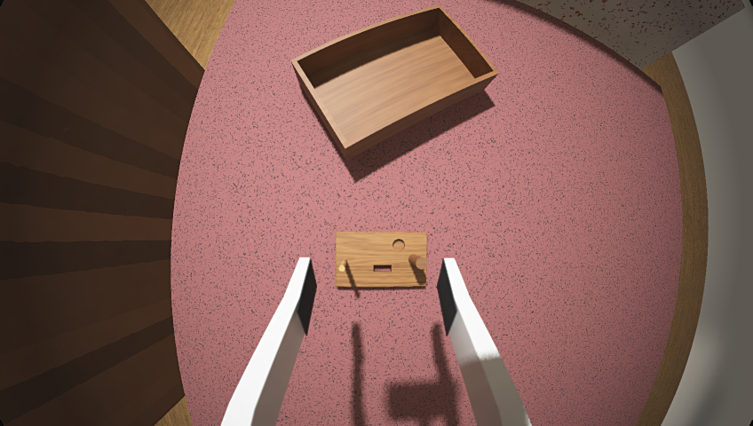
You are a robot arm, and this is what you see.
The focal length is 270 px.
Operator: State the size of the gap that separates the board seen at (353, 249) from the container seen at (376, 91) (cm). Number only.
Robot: 7.2
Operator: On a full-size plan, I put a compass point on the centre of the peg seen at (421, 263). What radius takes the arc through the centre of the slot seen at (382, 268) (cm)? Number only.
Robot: 3.2
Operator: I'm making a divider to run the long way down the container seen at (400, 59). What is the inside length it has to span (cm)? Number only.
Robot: 18.1
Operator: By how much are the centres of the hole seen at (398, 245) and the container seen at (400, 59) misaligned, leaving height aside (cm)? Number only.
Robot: 18.3
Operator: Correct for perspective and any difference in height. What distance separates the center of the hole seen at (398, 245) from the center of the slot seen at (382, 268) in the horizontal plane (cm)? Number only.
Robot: 2.8
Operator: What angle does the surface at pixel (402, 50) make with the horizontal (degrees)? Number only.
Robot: 0
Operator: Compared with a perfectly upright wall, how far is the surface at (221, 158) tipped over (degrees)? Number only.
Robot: 90
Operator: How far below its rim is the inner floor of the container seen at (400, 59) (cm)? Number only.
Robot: 3.7
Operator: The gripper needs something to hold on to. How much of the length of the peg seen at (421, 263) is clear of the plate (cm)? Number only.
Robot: 3.4
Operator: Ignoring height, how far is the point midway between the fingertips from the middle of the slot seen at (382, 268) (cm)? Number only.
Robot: 1.9
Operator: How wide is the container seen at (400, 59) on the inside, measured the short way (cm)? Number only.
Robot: 10.4
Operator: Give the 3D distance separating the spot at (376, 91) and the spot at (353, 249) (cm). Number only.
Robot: 17.0
